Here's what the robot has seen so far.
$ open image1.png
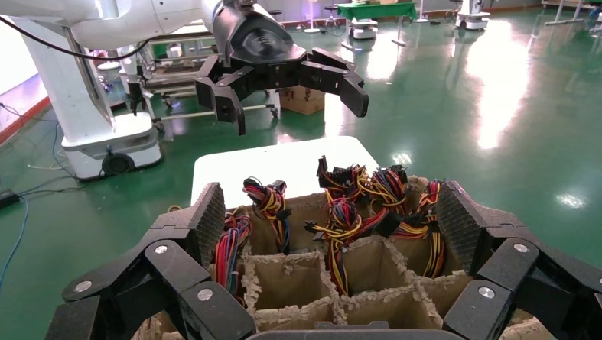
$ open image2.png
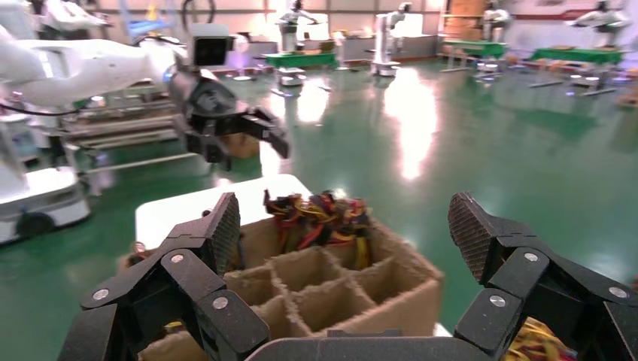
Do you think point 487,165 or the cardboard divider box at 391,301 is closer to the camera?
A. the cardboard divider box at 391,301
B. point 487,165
A. the cardboard divider box at 391,301
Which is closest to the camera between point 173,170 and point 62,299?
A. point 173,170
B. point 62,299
B. point 62,299
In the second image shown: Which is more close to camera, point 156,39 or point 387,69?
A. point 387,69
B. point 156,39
B. point 156,39
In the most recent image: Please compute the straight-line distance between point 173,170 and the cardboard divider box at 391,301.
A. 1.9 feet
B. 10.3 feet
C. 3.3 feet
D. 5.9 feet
B. 10.3 feet
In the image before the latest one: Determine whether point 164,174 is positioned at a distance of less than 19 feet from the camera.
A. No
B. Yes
B. Yes
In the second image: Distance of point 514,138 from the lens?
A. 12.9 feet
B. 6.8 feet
A. 12.9 feet
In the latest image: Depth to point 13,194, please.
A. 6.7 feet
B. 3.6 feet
A. 6.7 feet
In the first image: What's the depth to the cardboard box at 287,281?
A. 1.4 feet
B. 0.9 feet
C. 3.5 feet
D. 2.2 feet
A. 1.4 feet
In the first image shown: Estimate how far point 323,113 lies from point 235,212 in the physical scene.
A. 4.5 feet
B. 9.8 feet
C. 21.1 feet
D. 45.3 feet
B. 9.8 feet
